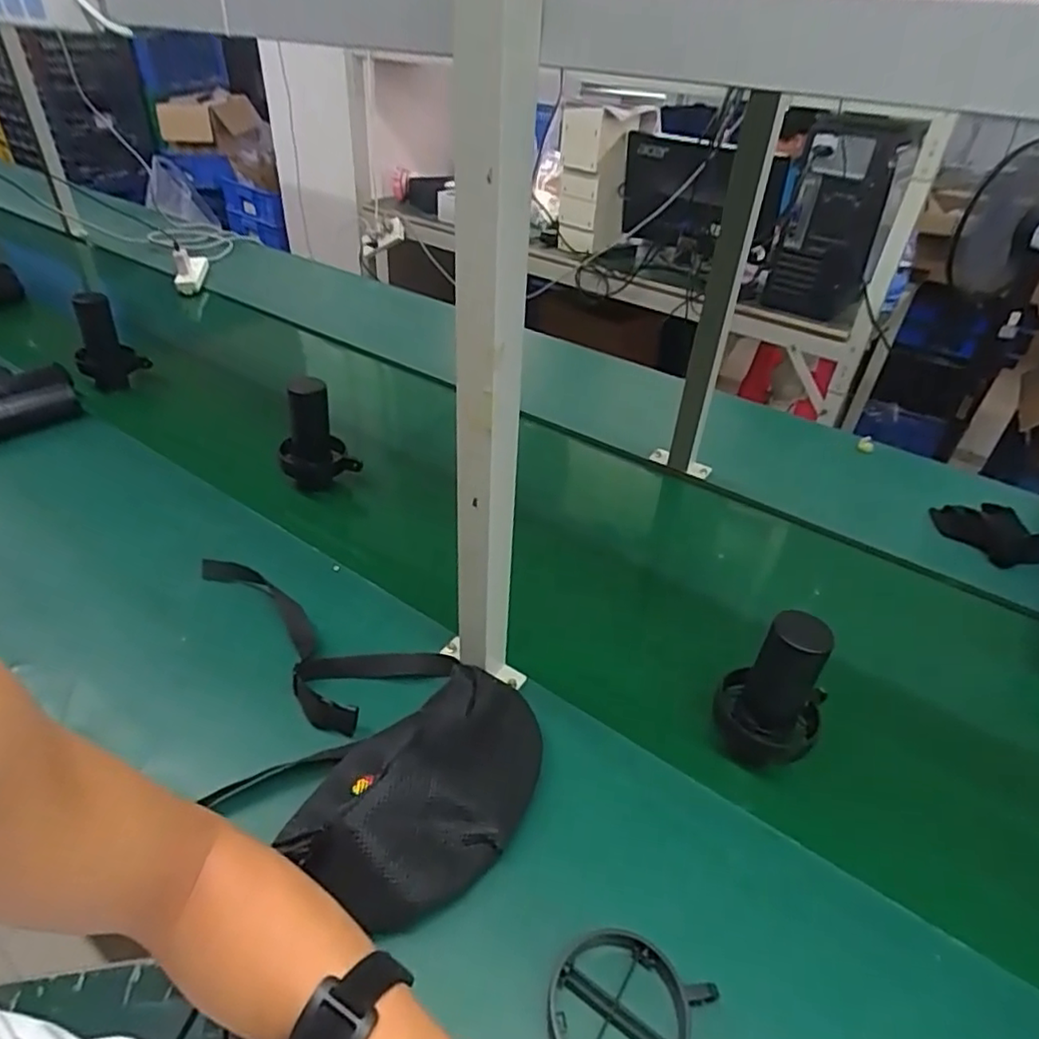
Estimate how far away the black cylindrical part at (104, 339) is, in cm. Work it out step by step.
Opposite edges: (72, 301), (129, 385)
Real span ~ 18.4 cm
Span in pixels = sqrt((129 - 72)**2 + (385 - 301)**2) = 102 px
Focal length ~ 640 px
Distance from the camera = focal length * real span / span in pixels = 640 * 18.4 / 102 = 115.5 cm
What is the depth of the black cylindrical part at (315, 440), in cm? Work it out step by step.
Opposite edges: (288, 386), (333, 482)
Real span ~ 15.5 cm
Span in pixels = sqrt((333 - 288)**2 + (482 - 386)**2) = 106 px
Distance from the camera = focal length * real span / span in pixels = 640 * 15.5 / 106 = 93.6 cm
